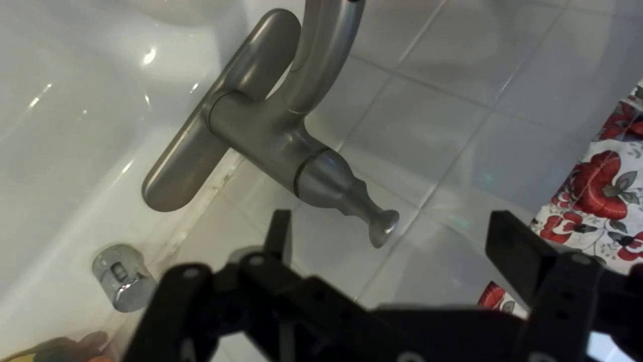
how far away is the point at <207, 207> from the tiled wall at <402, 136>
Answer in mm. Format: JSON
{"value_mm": 258}
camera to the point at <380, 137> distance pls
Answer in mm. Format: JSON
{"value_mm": 374}
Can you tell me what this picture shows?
A robot gripper is near a brushed-metal faucet by a glossy white sink, with pale tiles behind it and a floral-patterned cloth at the right.
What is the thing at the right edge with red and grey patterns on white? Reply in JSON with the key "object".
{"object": "floral-patterned cloth"}
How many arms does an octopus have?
Eight arms
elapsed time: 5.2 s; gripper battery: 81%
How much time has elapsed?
5.2 s
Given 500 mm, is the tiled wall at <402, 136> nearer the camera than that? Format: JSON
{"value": true}
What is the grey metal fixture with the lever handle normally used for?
It is used to turn water on and off and direct its flow.
